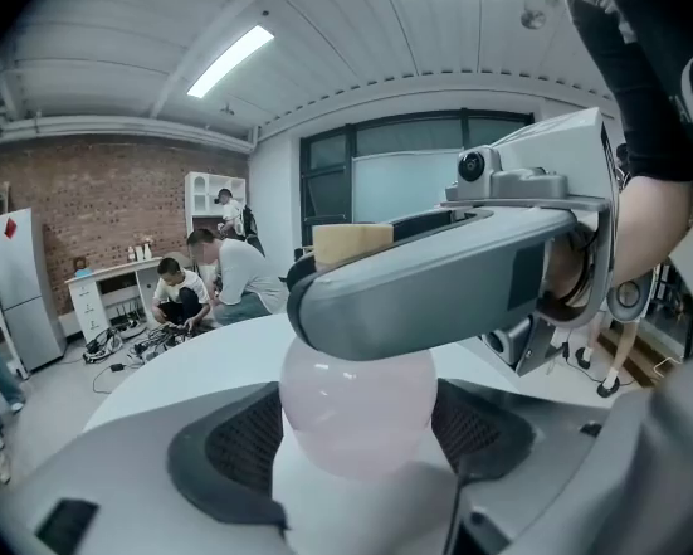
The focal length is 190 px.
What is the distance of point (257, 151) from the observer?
3091mm

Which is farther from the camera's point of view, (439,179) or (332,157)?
(332,157)

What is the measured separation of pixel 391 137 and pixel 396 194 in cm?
87.1

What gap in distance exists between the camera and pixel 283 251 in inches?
128.23

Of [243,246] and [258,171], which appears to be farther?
[258,171]

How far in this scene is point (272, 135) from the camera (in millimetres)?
2815

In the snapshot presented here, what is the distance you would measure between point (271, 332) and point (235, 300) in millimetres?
1081

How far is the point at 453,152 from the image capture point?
79.74 inches

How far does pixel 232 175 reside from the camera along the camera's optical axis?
2973 mm

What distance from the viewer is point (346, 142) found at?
2.642m

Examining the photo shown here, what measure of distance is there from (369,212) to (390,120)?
1412 millimetres

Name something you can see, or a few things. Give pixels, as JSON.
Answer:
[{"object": "cap", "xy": [352, 241]}]

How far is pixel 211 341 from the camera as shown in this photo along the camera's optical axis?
0.274 meters

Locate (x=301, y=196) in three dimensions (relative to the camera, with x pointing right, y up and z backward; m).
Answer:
(-0.797, 1.414, -3.181)

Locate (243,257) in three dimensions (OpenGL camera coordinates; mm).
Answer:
(-718, 146, -1242)

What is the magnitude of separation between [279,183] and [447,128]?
268.1cm

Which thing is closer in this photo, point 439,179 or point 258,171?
point 439,179

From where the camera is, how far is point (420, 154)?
2.232 meters
